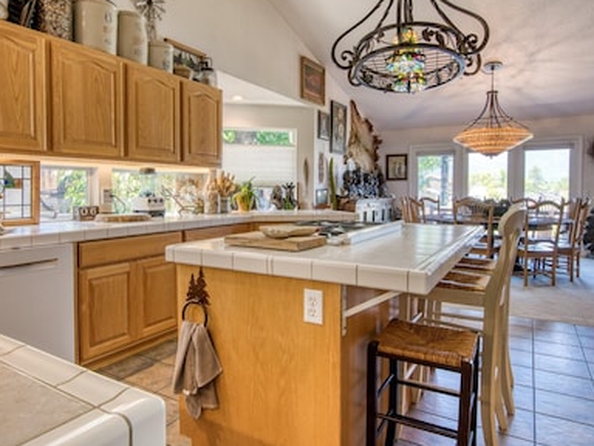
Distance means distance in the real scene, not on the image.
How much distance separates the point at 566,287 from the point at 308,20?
4253mm

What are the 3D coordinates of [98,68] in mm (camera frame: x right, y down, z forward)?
(-1307, -1008, 2686)

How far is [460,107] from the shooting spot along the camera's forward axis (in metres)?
7.07

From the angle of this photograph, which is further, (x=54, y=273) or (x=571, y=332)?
(x=571, y=332)

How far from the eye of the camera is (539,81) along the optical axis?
6032mm

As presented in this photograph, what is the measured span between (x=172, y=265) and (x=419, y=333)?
1859 millimetres

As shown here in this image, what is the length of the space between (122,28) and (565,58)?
5.09 metres

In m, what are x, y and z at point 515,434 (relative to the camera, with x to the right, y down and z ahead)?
(1.02, 0.99, 2.15)

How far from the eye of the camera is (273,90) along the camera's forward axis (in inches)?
189

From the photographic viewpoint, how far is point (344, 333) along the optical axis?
147 cm

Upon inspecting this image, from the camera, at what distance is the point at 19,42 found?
7.38ft

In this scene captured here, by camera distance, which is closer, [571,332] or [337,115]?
[571,332]

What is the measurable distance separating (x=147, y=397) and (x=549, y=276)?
6259mm

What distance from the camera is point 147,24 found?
3.17m

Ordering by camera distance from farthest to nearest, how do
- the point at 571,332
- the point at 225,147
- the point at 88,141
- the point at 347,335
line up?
1. the point at 225,147
2. the point at 571,332
3. the point at 88,141
4. the point at 347,335

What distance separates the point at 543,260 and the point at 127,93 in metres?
5.67

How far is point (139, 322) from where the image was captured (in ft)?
9.16

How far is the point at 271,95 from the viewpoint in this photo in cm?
494

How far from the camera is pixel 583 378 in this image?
2.78m

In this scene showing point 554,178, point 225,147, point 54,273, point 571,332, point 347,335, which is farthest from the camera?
point 554,178

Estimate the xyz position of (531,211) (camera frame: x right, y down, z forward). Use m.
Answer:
(3.05, -0.16, 5.93)

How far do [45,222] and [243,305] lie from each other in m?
2.06

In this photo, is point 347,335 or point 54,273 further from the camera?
point 54,273
